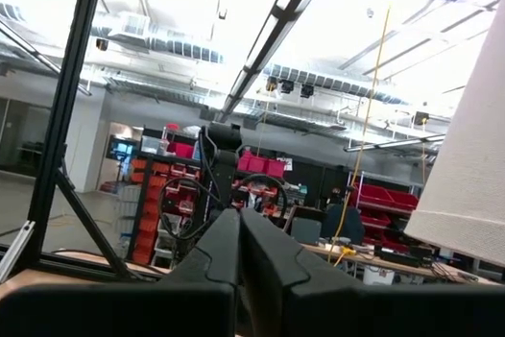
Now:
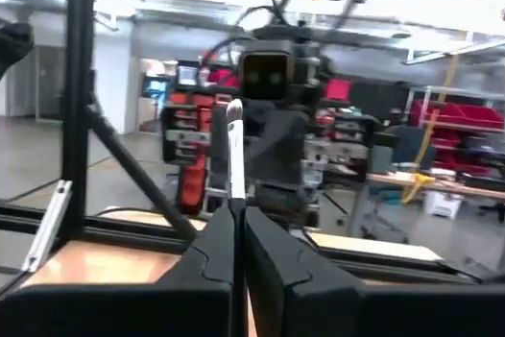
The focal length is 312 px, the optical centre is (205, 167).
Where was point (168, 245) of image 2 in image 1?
[108, 277]
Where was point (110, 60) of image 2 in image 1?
[82, 120]
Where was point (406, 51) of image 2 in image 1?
[347, 140]
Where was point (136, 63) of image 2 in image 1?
[106, 126]
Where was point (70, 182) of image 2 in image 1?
[34, 223]
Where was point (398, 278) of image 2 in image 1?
hidden
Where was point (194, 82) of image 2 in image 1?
[154, 150]
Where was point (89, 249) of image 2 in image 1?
[41, 276]
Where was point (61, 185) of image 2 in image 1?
[27, 224]
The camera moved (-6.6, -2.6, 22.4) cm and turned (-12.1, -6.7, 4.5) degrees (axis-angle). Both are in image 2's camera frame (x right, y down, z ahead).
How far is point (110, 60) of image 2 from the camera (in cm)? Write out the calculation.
Same point in image 1: (82, 120)
Lens distortion: small
With the camera's turn undone = (82, 120) rotated by (12.1, 6.7, -4.5) degrees = (111, 61)
Shift in x = 111 - 110 = 1 px, too small to triangulate
Depth ≈ 483.0 cm
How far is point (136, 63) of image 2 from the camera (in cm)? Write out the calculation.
Same point in image 1: (106, 126)
Lens distortion: small
With the camera's turn undone = (106, 126) rotated by (12.1, 6.7, -4.5) degrees = (136, 65)
Shift in y = 65 - 63 = 2 px, too small to triangulate
Depth ≈ 480.8 cm
